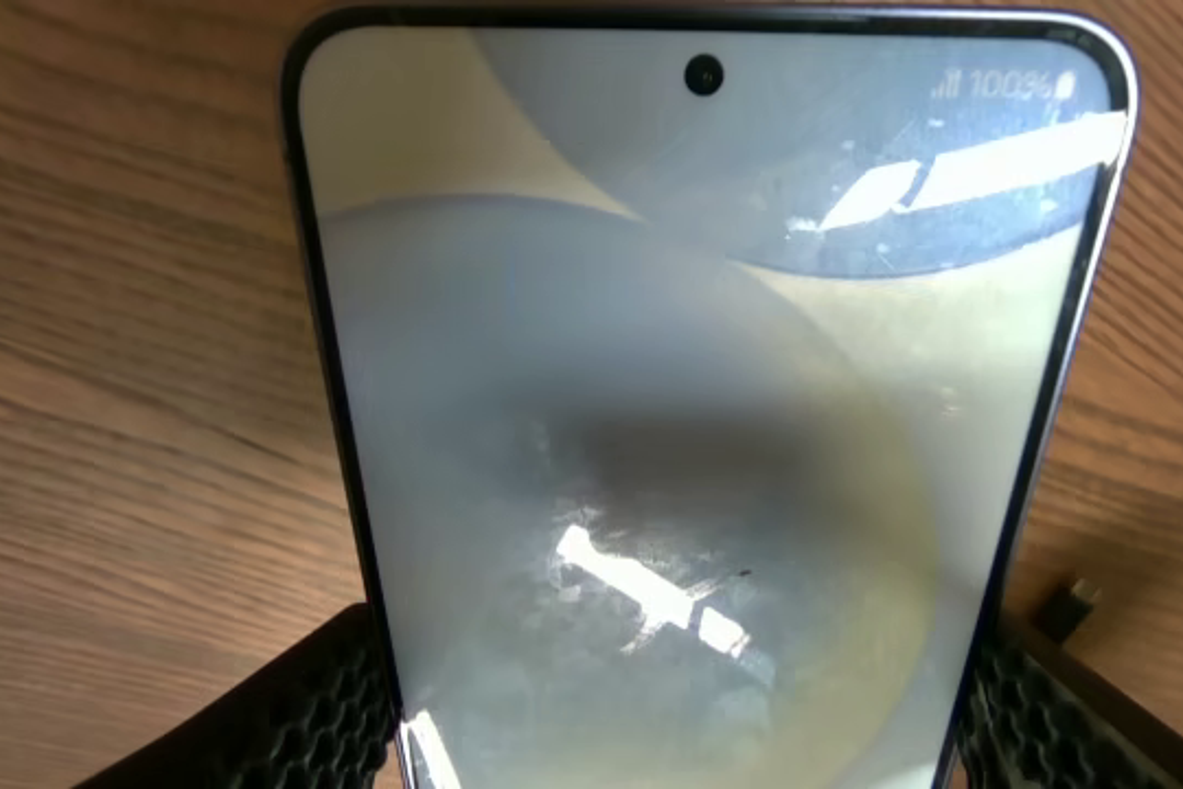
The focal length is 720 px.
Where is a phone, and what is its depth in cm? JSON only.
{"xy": [702, 237], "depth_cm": 6.8}
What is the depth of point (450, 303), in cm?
7.1
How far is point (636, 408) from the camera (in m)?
0.076
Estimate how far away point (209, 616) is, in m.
0.193
